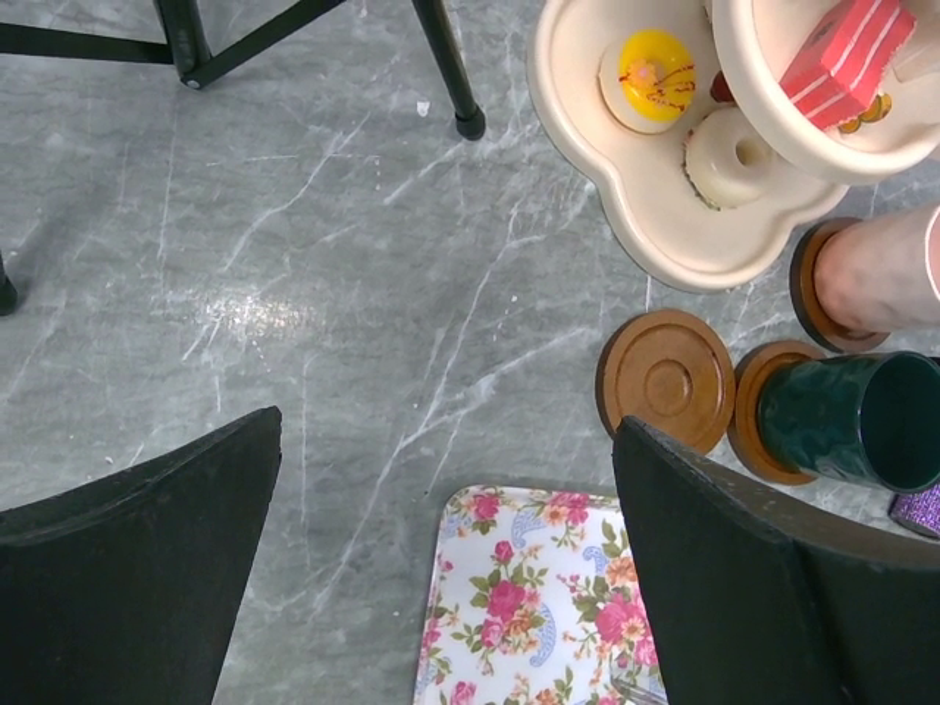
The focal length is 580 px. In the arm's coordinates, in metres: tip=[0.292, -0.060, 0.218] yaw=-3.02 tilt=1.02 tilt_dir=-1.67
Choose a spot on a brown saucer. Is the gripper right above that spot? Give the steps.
Brown saucer: at (664, 367)
Where the gripper would land: (348, 417)
Gap right in the picture ≈ 0.217 m
Gap up in the picture ≈ 0.036 m
Picture right, in the arm's axes = (cos(yaw), sin(yaw)) = (cos(-3.02), sin(-3.02)) = (-0.993, -0.121)
Picture up, in the arm's axes = (-sin(yaw), cos(yaw)) = (0.121, -0.993)
Move = gap right × picture right + gap up × picture up = 0.217 × (-0.993, -0.121) + 0.036 × (0.121, -0.993) = (-0.211, -0.062) m
Goal = tip + move = (0.292, -0.060) + (-0.211, -0.062) = (0.081, -0.122) m
Length of the move = √((-0.211)² + (-0.062)²) = 0.220 m
Lined up (within 0.02 m)? 0.220 ≥ 0.02, so no
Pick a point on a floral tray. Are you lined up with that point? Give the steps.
Floral tray: at (536, 616)
Where the gripper would land: (348, 417)
Gap right in the picture ≈ 0.123 m
Gap up in the picture ≈ -0.127 m
Picture right, in the arm's axes = (cos(yaw), sin(yaw)) = (cos(-3.02), sin(-3.02)) = (-0.993, -0.121)
Picture up, in the arm's axes = (-sin(yaw), cos(yaw)) = (0.121, -0.993)
Move = gap right × picture right + gap up × picture up = 0.123 × (-0.993, -0.121) + (-0.127) × (0.121, -0.993) = (-0.138, 0.111) m
Goal = tip + move = (0.292, -0.060) + (-0.138, 0.111) = (0.154, 0.051) m
Length of the move = √((-0.138)² + 0.111²) = 0.177 m
Lined up (within 0.02 m)? 0.177 ≥ 0.02, so no
